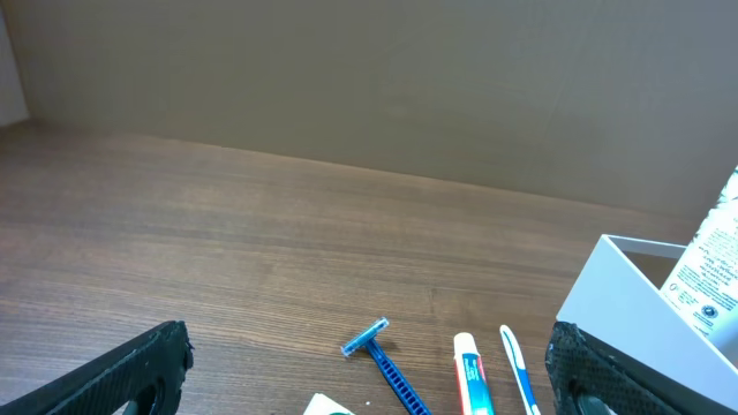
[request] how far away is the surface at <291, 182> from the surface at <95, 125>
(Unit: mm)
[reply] 357 millimeters
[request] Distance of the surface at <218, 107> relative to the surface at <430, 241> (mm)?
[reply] 392 millimeters
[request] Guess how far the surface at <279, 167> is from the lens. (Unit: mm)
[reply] 579 millimeters
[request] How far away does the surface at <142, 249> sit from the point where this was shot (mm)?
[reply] 367 millimeters
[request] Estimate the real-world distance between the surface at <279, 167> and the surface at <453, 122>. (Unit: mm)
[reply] 281 millimeters
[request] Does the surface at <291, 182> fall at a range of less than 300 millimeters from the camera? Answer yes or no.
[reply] no
